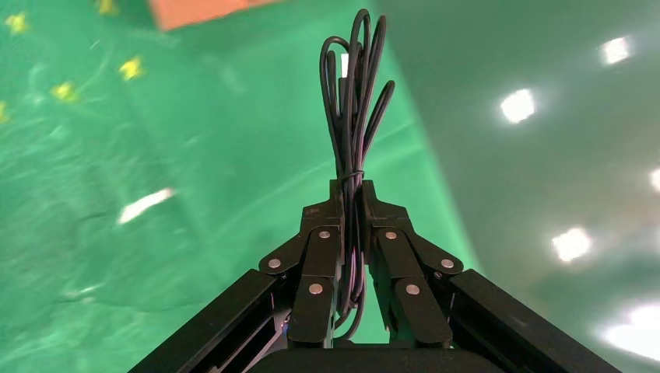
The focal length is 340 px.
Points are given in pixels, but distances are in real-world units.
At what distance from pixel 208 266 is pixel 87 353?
11.3cm

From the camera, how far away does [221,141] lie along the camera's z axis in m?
0.317

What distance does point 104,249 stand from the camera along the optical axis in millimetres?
278

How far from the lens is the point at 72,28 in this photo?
27.3 centimetres

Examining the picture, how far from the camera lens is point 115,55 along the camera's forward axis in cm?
28.5

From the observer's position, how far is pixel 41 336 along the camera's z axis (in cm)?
26.1

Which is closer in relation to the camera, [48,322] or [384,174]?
[48,322]

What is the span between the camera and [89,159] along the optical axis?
27.6 centimetres

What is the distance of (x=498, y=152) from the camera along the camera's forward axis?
0.416 meters

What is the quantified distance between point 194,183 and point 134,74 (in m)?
0.106

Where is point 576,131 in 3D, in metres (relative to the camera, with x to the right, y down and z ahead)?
(0.315, -0.076, 0.435)

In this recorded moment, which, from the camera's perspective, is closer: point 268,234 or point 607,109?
point 268,234

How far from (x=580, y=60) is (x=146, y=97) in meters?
0.496

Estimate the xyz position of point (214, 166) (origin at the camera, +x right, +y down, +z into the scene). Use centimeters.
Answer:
(-10.9, -2.2, 31.3)

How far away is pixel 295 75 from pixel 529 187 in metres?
0.323

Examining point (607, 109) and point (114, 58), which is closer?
point (114, 58)

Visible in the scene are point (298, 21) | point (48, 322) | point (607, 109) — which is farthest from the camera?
point (607, 109)

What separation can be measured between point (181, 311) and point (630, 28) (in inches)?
24.24

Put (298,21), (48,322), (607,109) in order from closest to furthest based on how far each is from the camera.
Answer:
1. (48,322)
2. (298,21)
3. (607,109)

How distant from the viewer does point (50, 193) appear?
266mm

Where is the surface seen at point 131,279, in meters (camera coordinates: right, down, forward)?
(-0.170, 0.076, 0.285)

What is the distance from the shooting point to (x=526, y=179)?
42.9cm

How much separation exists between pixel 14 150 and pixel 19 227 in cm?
5.9
